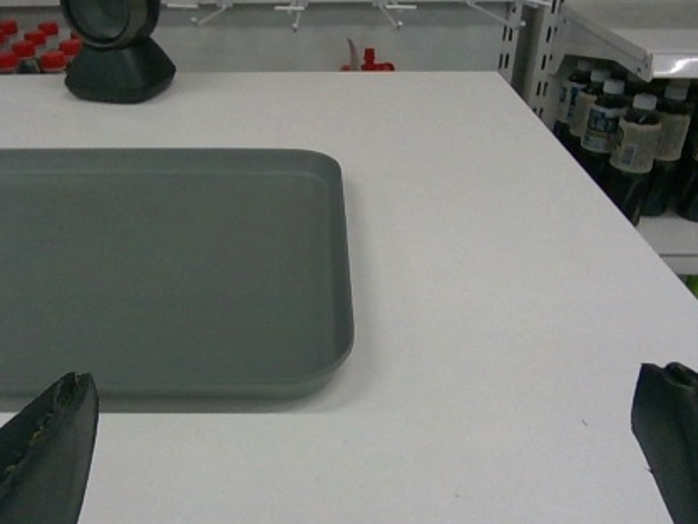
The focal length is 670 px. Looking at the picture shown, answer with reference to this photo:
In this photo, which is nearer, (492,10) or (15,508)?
(15,508)

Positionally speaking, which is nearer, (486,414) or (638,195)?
(486,414)

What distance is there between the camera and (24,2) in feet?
3.50

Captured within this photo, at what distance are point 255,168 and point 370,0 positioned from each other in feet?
2.35

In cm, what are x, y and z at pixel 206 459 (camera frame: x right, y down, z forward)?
(-5.8, 8.1, 27.3)

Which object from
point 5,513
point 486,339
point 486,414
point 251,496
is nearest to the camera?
point 5,513

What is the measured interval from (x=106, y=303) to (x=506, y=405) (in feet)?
0.70

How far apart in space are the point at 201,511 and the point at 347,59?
1022 mm

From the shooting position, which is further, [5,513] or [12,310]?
[12,310]

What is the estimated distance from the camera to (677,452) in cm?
9.5

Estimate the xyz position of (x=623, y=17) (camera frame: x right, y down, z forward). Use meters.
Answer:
(0.419, -0.376, 1.042)

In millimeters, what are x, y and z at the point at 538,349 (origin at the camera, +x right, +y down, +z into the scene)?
(94, 43, 345)

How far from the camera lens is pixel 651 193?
43.09 inches

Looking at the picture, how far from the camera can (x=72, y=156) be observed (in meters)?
0.49

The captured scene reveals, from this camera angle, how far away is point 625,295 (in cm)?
39.0

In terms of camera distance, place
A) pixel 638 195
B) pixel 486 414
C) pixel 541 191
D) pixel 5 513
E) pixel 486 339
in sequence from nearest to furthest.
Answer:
pixel 5 513 < pixel 486 414 < pixel 486 339 < pixel 541 191 < pixel 638 195

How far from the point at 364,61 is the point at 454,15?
17.1 cm

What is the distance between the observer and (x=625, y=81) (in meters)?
1.07

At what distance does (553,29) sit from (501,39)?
0.09m

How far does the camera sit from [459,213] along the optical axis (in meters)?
0.47

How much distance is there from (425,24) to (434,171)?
71.6cm

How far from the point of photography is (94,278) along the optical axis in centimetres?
37.8

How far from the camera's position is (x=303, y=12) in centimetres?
111.6
